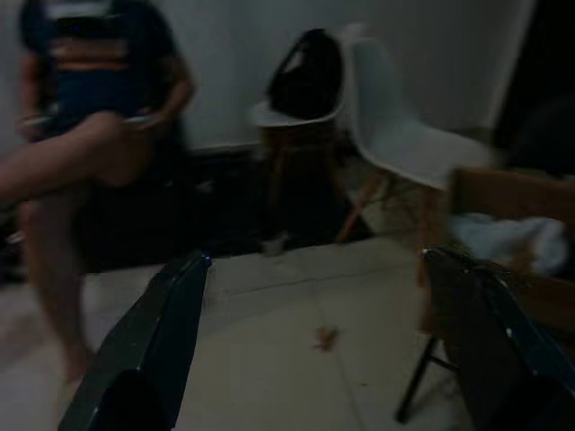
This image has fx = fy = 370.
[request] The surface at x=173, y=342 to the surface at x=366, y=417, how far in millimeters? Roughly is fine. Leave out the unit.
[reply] 929
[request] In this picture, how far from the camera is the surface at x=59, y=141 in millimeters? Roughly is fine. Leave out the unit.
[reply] 805
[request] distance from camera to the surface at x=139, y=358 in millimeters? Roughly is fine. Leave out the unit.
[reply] 66
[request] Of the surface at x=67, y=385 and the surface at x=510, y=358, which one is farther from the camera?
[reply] surface at x=67, y=385
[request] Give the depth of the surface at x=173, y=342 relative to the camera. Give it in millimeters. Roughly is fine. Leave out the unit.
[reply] 79
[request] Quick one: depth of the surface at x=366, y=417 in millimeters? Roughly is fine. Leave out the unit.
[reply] 865
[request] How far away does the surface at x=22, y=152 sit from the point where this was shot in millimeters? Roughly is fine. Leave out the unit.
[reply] 808
